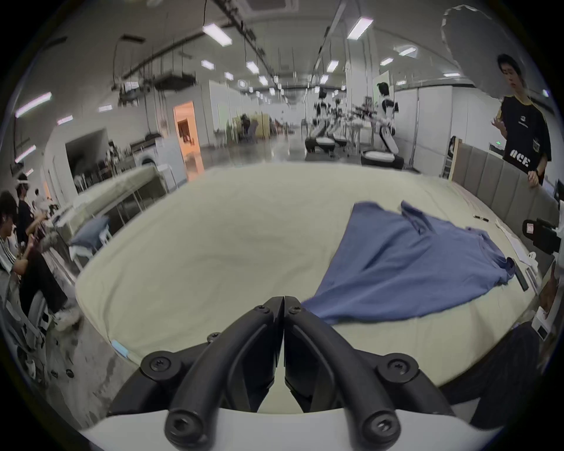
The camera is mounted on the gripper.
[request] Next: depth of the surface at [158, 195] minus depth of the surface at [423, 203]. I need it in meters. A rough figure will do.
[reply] Roughly 1.07m farther from the camera.
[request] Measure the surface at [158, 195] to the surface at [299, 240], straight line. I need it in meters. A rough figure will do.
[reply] Somewhere around 1.96m.
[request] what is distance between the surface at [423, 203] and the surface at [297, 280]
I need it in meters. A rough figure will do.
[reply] Somewhere around 0.63m.
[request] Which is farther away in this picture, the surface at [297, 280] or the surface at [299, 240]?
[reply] The surface at [299, 240] lies farther out.
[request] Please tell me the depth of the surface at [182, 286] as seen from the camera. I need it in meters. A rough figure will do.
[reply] It's about 0.28m away.
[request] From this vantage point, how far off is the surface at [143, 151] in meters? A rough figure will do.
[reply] Somewhere near 1.68m.
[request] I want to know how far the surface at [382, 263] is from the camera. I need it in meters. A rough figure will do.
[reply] The camera is 0.29m from the surface at [382, 263].
